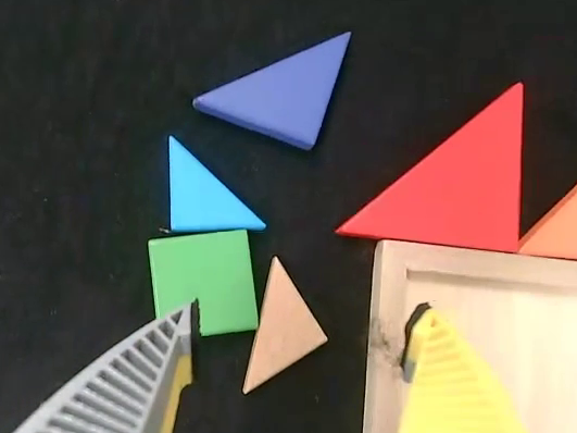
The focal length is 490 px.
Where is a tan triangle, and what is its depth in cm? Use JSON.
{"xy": [284, 334], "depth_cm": 17.2}
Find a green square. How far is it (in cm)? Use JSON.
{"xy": [204, 280], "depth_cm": 17.1}
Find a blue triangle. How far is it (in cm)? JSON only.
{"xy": [203, 196], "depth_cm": 17.6}
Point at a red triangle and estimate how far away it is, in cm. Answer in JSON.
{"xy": [462, 178], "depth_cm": 18.8}
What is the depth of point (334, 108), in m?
0.192
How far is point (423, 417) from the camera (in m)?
0.092
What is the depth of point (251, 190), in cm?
18.6
